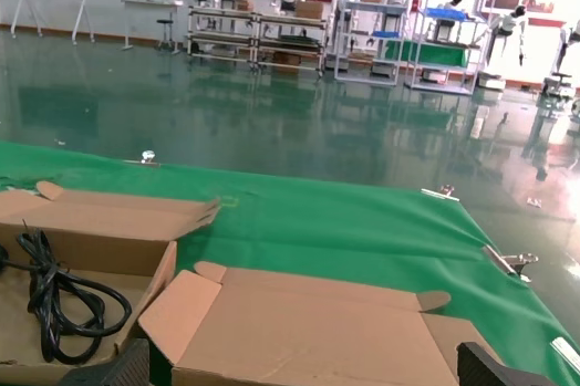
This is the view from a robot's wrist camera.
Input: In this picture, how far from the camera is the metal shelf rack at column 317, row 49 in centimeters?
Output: 670.1 cm.
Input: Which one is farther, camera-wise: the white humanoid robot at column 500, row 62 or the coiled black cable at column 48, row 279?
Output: The white humanoid robot.
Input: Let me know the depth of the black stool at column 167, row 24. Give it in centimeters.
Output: 694.9 cm.
